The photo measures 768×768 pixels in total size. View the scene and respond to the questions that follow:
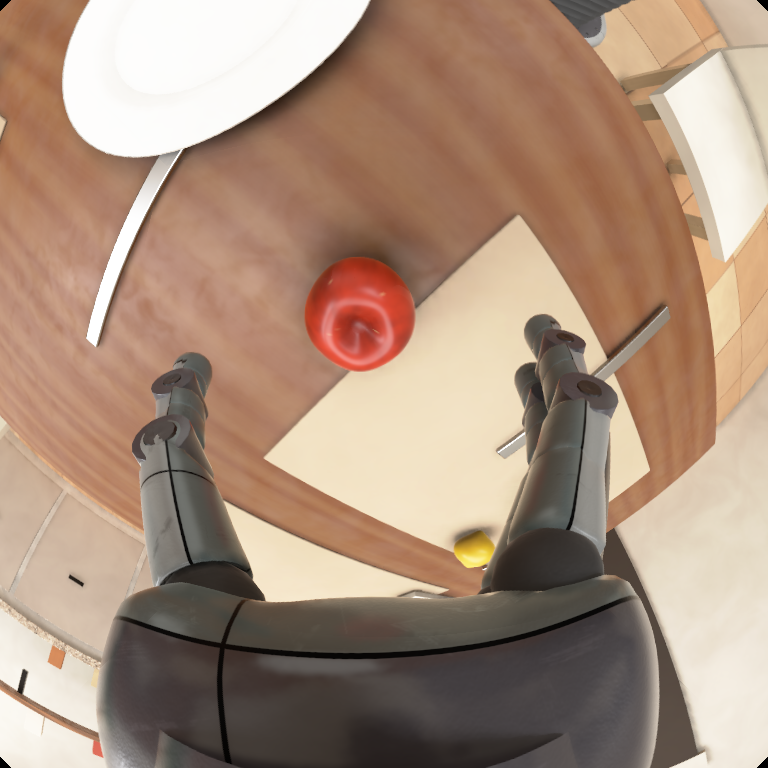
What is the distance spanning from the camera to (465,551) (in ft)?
1.244

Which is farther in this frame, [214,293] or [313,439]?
[313,439]

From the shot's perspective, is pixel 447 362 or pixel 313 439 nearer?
pixel 447 362

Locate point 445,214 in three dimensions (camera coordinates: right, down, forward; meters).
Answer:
(0.042, -0.117, 0.199)

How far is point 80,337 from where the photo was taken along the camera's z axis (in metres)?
0.225

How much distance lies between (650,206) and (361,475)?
388 mm

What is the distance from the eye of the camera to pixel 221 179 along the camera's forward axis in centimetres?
17.4

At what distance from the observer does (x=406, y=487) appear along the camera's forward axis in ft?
1.124

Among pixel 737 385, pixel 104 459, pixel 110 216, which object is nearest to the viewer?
pixel 110 216

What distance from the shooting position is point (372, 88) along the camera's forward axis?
0.147 m

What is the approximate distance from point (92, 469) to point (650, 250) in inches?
29.05

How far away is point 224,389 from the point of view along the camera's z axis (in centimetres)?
26.8

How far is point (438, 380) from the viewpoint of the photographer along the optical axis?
26.8 centimetres

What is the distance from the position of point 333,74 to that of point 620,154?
22.5 centimetres

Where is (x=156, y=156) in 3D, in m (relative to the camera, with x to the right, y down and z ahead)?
(-0.169, -0.169, 0.154)

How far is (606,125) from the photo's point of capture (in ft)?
0.494

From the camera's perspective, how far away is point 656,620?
1.122 metres

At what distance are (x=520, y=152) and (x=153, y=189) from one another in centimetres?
26.6

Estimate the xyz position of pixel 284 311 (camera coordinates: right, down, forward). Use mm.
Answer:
(-75, -55, 233)

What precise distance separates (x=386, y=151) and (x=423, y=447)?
0.842 feet

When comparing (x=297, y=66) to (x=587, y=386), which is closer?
(x=587, y=386)

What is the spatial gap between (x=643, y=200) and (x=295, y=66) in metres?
0.286

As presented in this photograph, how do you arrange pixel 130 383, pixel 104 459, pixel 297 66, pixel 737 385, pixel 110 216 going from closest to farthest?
1. pixel 297 66
2. pixel 110 216
3. pixel 130 383
4. pixel 104 459
5. pixel 737 385
